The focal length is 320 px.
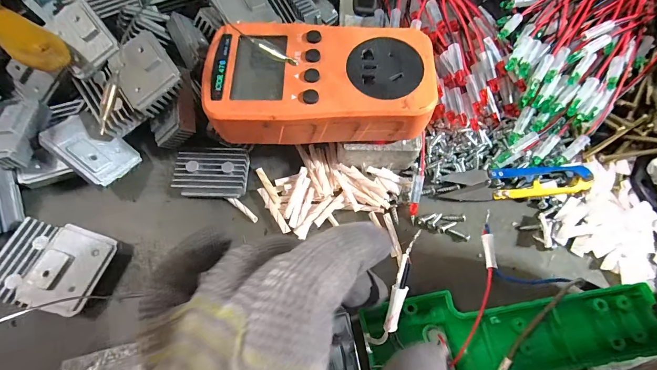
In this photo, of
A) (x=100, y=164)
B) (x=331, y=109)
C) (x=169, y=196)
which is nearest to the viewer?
(x=331, y=109)

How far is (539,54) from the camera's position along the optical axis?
0.691ft

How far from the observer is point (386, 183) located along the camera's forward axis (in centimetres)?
21.7

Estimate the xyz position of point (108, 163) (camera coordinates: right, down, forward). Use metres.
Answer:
(-0.138, -0.014, 0.201)

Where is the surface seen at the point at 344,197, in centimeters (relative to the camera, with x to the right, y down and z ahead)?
(1.1, 0.9, 21.5)

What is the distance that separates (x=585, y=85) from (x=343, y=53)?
162mm

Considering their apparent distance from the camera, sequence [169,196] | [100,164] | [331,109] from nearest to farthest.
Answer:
[331,109] < [100,164] < [169,196]

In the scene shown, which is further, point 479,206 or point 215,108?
point 479,206

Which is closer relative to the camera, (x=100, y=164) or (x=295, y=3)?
(x=100, y=164)

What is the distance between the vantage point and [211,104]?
17.1 cm

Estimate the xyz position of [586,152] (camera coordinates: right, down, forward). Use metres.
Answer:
(0.181, -0.023, 0.225)

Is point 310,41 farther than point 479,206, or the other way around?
point 479,206

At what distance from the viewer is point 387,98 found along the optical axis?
170 millimetres

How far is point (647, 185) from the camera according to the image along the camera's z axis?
0.715 feet

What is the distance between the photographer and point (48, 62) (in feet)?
0.561

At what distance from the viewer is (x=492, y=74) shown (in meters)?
0.208

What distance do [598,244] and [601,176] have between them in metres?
0.047

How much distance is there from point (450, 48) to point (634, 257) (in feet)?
0.586

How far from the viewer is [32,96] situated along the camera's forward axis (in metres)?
0.208

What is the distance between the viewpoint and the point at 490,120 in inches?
8.95

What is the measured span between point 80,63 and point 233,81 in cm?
10.2

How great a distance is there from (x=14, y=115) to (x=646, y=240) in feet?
1.327

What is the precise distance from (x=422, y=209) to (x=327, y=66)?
0.113m
